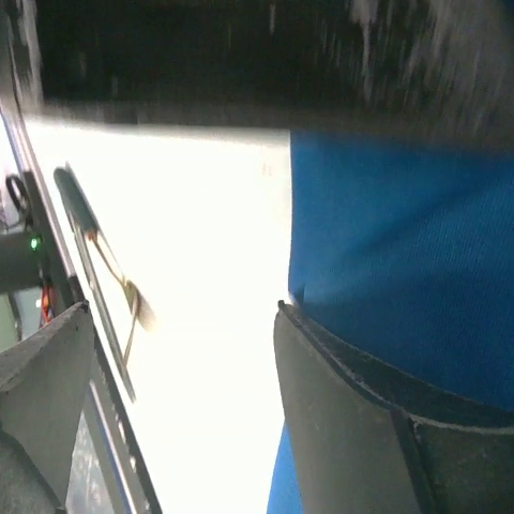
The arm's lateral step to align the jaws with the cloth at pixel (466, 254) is 0.058 m right.
